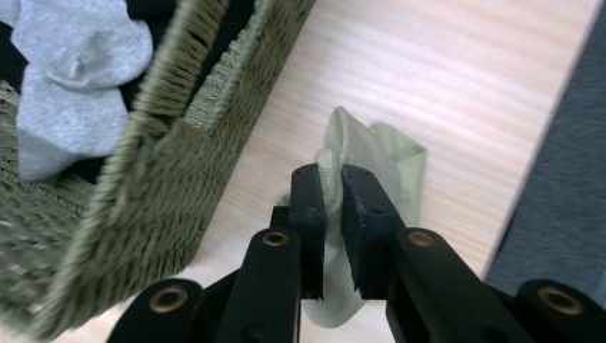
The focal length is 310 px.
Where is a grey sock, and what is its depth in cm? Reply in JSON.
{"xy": [70, 79], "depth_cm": 20.1}
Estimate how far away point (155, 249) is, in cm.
15.5
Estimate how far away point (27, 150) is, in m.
0.20
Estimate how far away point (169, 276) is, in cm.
18.9
